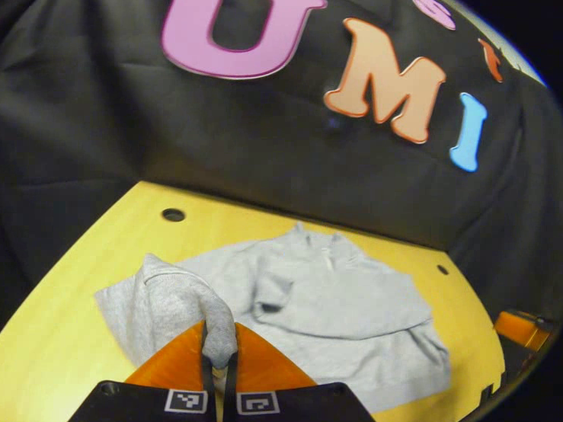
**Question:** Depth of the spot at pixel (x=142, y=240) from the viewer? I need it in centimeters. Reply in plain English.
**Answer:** From where the picture was taken, the spot at pixel (x=142, y=240) is about 37.5 centimeters away.

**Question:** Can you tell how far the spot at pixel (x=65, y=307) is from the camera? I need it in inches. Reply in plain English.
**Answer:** In camera coordinates, the spot at pixel (x=65, y=307) has a depth of 7.6 inches.

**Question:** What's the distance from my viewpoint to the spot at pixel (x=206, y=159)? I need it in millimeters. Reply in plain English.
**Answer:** The depth of the spot at pixel (x=206, y=159) is 534 millimeters.

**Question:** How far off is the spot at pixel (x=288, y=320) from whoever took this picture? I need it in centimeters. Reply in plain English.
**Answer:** The camera sees the spot at pixel (x=288, y=320) at a depth of 31.2 centimeters.

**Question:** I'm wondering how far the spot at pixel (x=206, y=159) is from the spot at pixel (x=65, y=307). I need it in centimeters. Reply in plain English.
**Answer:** A string stretched from the spot at pixel (x=65, y=307) to the spot at pixel (x=206, y=159) would measure 45.0 centimeters.

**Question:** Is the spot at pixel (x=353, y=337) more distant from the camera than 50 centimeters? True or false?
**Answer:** false

